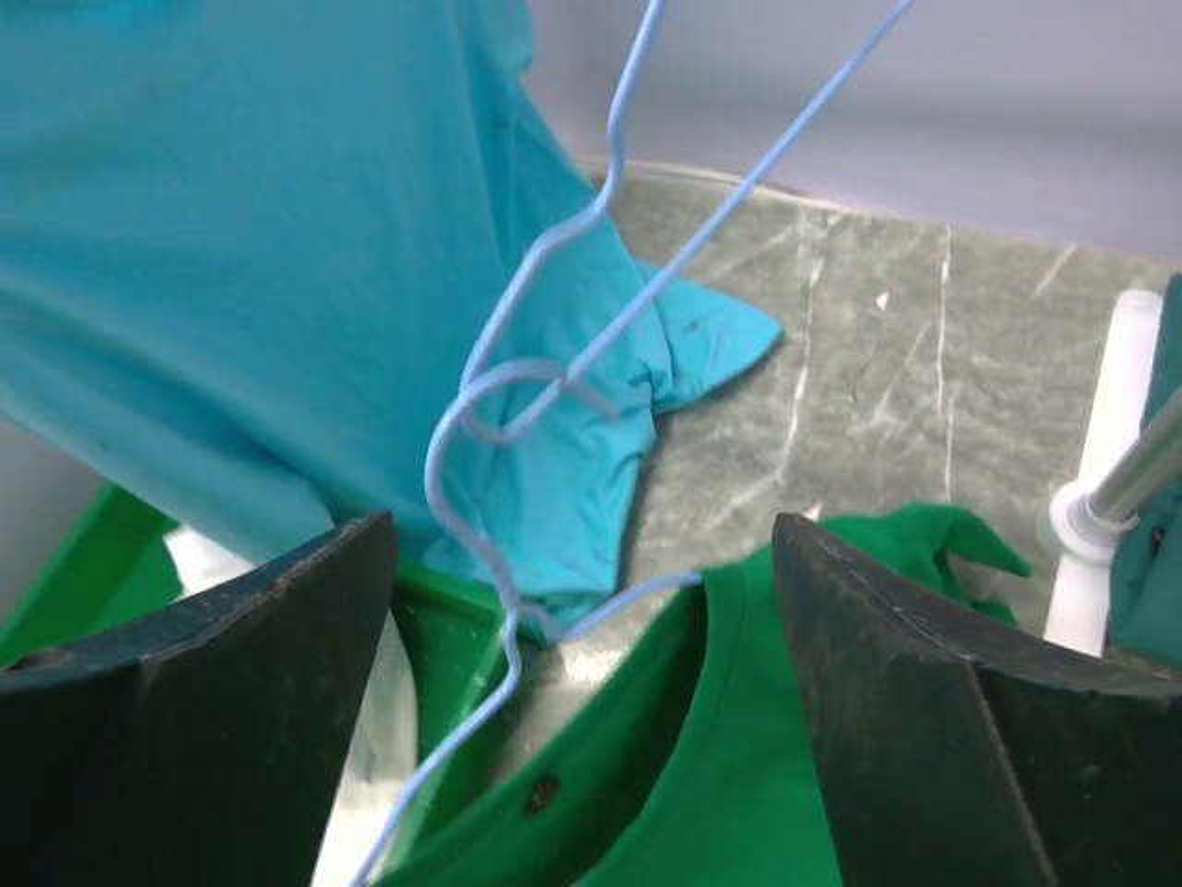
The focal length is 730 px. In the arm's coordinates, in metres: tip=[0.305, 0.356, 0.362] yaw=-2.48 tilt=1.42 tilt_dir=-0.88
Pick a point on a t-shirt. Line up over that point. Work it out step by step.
T-shirt: at (735, 802)
Going straight down, the gripper lands at: (689, 696)
Gap right in the picture ≈ 0.007 m
Gap up in the picture ≈ -0.030 m
Picture right, in the arm's axes = (cos(yaw), sin(yaw)) = (cos(-2.48), sin(-2.48)) = (-0.789, -0.614)
Picture up, in the arm's axes = (-sin(yaw), cos(yaw)) = (0.614, -0.789)
Move = gap right × picture right + gap up × picture up = 0.007 × (-0.789, -0.614) + (-0.030) × (0.614, -0.789) = (-0.024, 0.019) m
Target = tip + move = (0.305, 0.356) + (-0.024, 0.019) = (0.281, 0.375) m
Distance to move = √((-0.024)² + 0.019²) = 0.031 m
Already lined up (within 0.02 m)? 0.031 ≥ 0.02, so no
